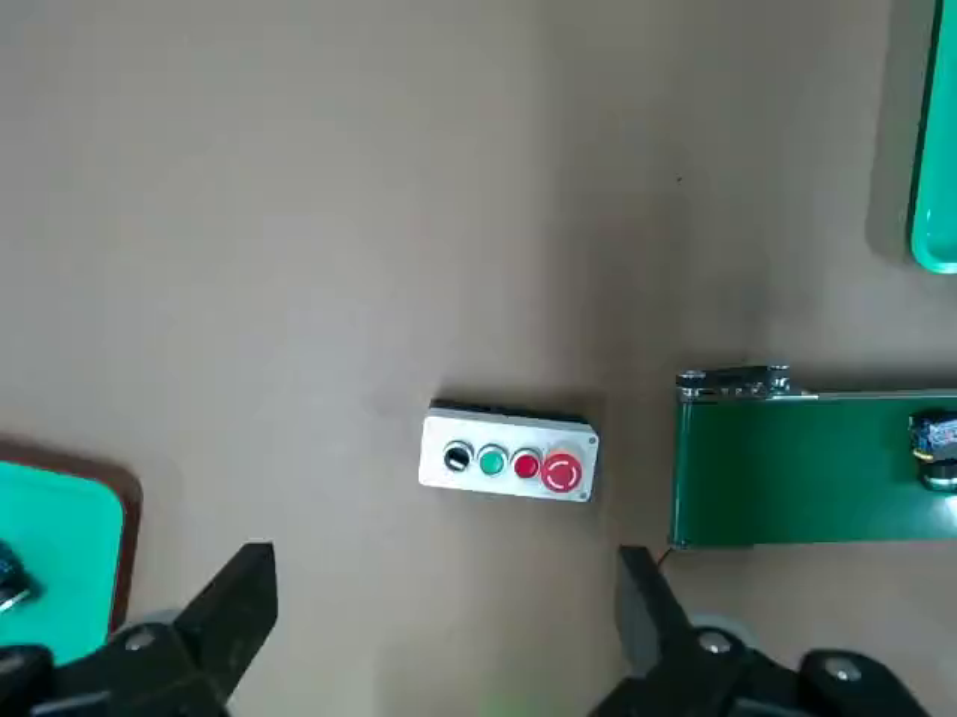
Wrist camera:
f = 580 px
1. The green button at pixel (494, 462): left or right of the hand? Use a full sentence.
Relative to my fingers, the green button at pixel (494, 462) is on my right.
2. The gripper needs to line up with the red button at pixel (562, 469); what side-to-side move does that take? Use a full sentence.
The side offset from the fingertips to the red button at pixel (562, 469) works out to 79 millimeters right.
3. Along the tool's pointing axis, how far past the tip is the red button at pixel (562, 469)? Use a full sentence.
The approach-axis offset between the TCP and the red button at pixel (562, 469) is 383 millimeters.
4. Along the direction of approach, how far does the green button at pixel (494, 462) lie ahead of the tips? Use a full sentence.
The approach-axis offset between the TCP and the green button at pixel (494, 462) is 389 millimeters.
